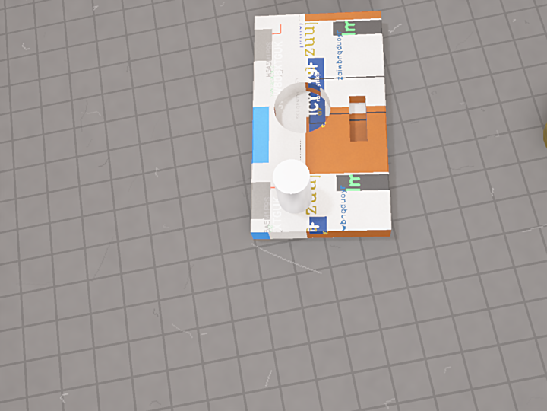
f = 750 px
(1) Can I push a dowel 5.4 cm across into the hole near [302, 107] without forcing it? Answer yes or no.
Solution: No
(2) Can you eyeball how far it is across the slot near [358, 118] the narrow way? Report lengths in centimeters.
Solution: 0.8
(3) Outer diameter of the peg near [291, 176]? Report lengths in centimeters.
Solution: 1.5
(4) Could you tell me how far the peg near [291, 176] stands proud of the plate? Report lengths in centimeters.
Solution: 2.5
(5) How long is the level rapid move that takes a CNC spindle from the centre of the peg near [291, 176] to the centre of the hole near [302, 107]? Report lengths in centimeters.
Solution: 4.4
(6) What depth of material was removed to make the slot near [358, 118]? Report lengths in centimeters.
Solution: 0.7
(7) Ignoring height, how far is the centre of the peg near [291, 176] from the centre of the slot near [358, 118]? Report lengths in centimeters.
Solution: 4.7
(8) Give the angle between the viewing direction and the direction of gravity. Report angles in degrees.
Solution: 20
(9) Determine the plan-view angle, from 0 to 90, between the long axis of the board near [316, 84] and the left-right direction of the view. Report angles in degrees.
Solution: 90
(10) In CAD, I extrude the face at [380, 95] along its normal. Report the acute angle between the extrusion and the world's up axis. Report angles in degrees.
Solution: 2
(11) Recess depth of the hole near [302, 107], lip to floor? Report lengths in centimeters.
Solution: 0.9
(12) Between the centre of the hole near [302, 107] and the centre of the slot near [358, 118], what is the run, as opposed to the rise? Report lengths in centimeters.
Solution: 2.6
